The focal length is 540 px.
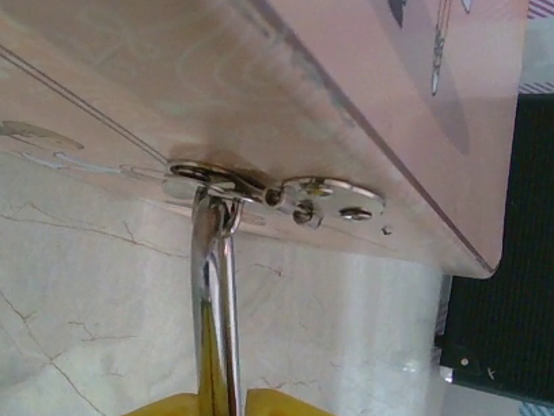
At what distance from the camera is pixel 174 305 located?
0.559 ft

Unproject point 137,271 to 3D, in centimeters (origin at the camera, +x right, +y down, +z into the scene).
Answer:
(-4.1, 1.9, 15.3)

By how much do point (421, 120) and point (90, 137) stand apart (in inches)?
2.10

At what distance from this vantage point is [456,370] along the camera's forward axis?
20.84 inches

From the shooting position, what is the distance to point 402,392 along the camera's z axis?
1.492ft

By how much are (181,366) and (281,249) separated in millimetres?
76

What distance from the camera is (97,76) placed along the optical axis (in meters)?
0.061

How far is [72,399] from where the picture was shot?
0.440 ft

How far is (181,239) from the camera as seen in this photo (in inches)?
6.71

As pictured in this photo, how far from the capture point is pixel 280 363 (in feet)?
0.800

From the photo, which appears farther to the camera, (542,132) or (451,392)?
(451,392)

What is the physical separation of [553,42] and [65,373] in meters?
0.736

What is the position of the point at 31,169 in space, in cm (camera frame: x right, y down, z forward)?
(-5.7, -0.9, 11.8)

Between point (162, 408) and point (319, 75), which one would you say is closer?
point (319, 75)

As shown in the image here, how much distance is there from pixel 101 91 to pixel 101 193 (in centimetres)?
7.8

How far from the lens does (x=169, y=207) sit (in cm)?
15.7

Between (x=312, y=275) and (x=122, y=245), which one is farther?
(x=312, y=275)

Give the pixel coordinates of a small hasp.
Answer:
[329, 197]

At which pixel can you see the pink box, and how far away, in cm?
(65,12), 4.8 cm
